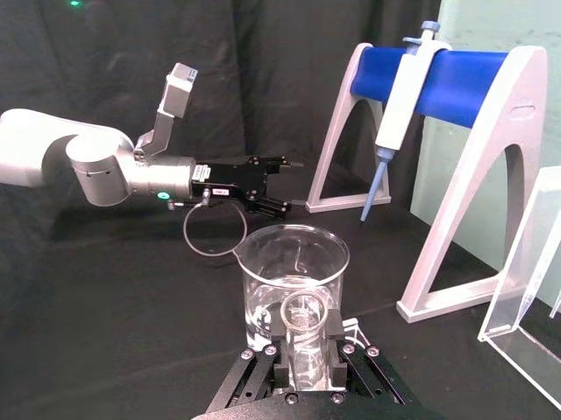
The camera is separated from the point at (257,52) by 82 cm.
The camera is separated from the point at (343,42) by 84 cm.
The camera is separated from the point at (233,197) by 46 cm.
